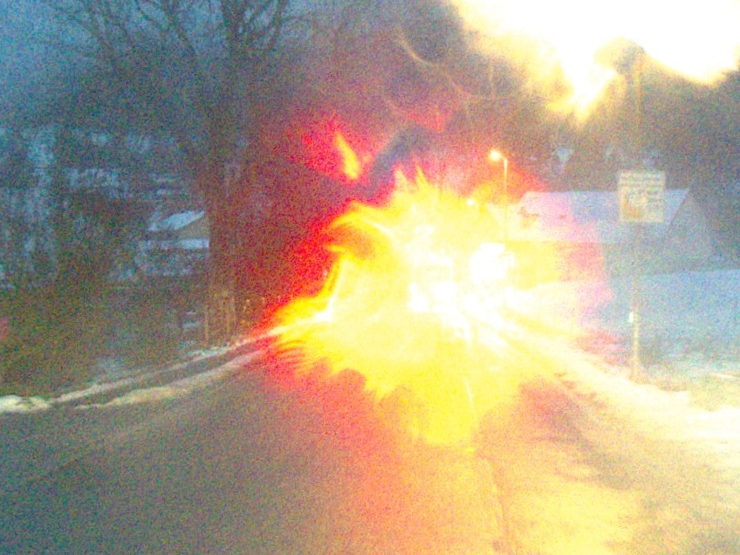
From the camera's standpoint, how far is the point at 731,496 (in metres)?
9.78

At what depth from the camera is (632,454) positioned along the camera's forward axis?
12.2 metres

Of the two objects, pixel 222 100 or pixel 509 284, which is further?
pixel 509 284

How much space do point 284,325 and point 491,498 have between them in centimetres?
4799

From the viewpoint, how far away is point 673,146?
20435 mm

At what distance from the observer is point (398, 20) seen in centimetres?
5048

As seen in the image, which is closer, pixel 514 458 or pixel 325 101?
pixel 514 458

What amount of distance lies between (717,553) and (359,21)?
40243 millimetres

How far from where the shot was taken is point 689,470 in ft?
37.3

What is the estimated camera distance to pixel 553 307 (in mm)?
71841

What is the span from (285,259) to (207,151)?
44.3 feet

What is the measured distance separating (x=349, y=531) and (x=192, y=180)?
128ft

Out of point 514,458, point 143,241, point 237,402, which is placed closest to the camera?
point 514,458

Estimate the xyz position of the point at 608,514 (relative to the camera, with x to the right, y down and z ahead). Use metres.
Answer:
(1.54, 1.46, 9.02)

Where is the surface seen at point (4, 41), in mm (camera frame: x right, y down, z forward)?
(-11669, -7215, 46286)

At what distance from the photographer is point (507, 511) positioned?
9207mm

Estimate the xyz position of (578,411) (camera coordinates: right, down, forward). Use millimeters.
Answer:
(2354, 1449, 15848)

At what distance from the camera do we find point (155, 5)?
1663 inches

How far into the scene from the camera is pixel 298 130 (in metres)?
47.0

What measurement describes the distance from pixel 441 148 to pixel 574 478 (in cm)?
6184

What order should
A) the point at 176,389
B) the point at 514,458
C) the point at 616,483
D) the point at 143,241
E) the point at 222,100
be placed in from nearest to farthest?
the point at 616,483 → the point at 514,458 → the point at 176,389 → the point at 143,241 → the point at 222,100

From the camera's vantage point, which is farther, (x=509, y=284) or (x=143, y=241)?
(x=509, y=284)

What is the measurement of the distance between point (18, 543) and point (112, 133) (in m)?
37.0
